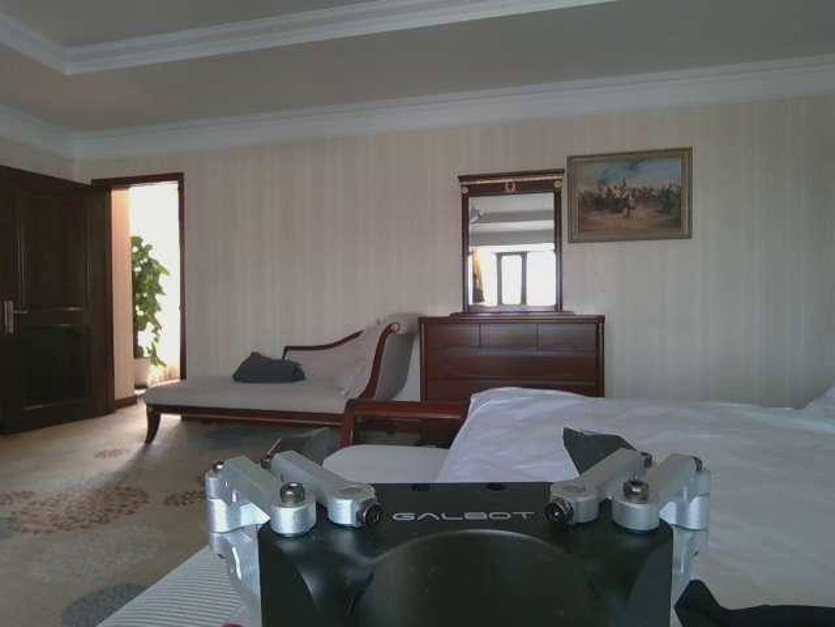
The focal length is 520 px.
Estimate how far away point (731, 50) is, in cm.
299.0
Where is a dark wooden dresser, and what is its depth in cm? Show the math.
Position in the image: (471, 353)
Opposite edges: (422, 357), (603, 357)
Span in the image = 603 - 422 = 181 px
Real span: about 108.3 cm
Depth = focal length * real span / span in the image = 520 * 108.3 / 181 = 311.1 cm
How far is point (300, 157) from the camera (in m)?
3.848
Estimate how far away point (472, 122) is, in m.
3.566
